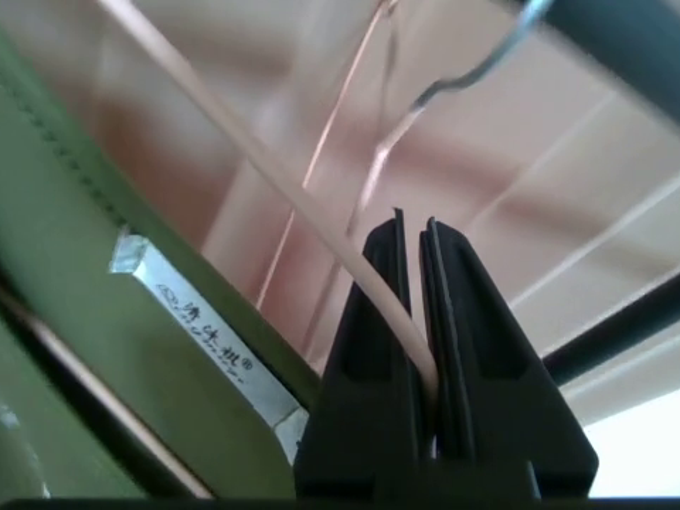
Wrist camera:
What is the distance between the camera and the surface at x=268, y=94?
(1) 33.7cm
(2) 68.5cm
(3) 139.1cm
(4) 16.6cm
1
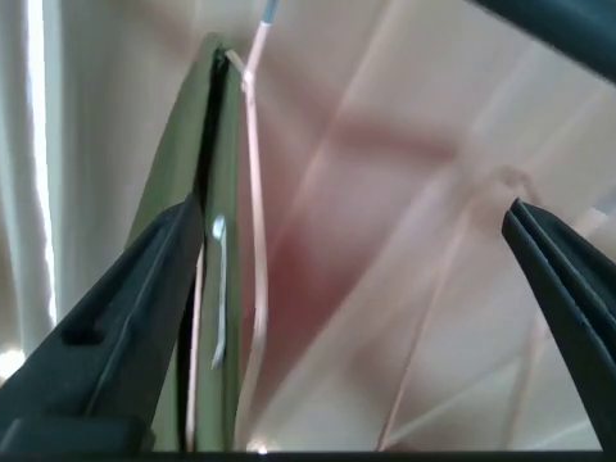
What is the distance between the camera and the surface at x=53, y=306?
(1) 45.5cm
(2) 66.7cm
2
